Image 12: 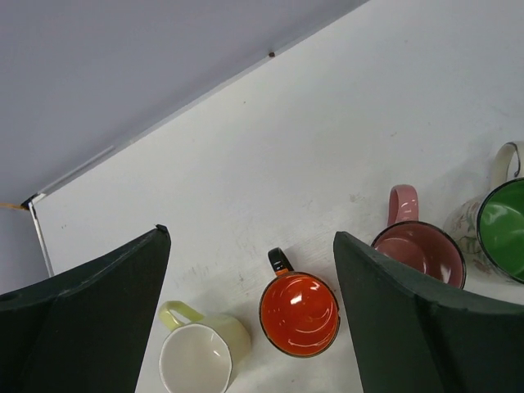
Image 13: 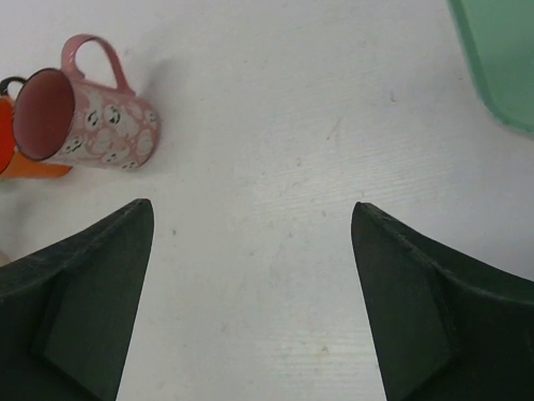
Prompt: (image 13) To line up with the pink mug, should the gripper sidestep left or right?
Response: left

